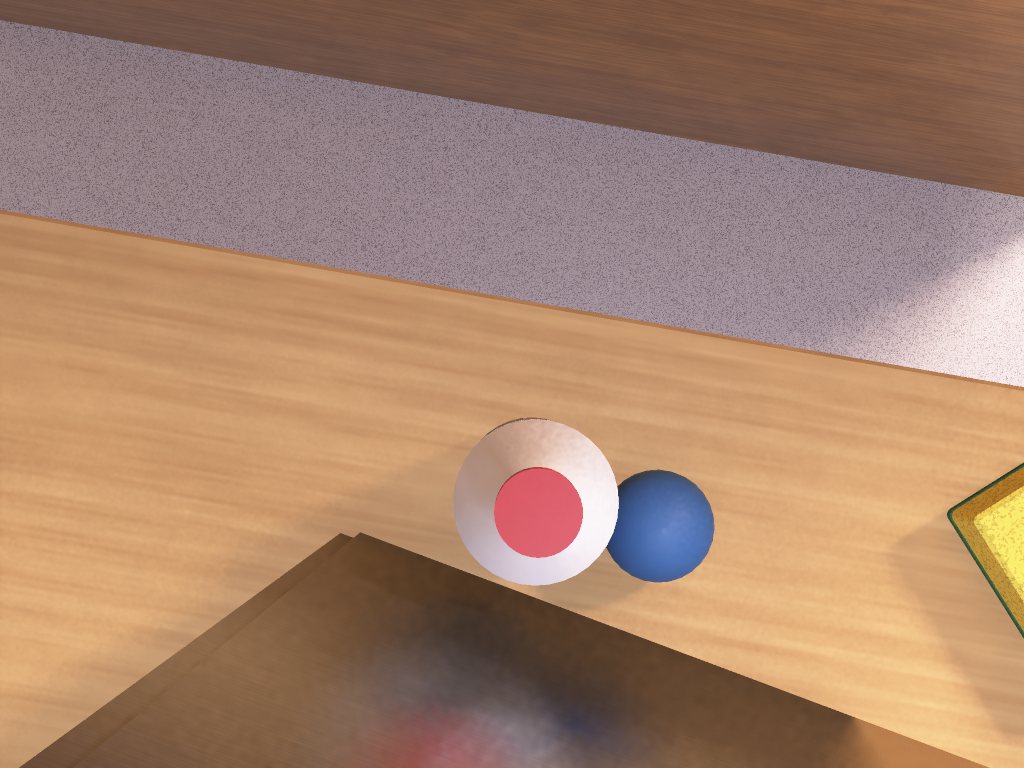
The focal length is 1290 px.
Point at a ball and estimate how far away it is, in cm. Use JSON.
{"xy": [661, 526], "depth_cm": 54.6}
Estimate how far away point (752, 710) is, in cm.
50.6
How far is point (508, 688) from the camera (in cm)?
38.2
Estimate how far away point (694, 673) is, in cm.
54.6
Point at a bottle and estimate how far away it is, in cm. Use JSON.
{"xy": [535, 501], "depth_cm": 43.3}
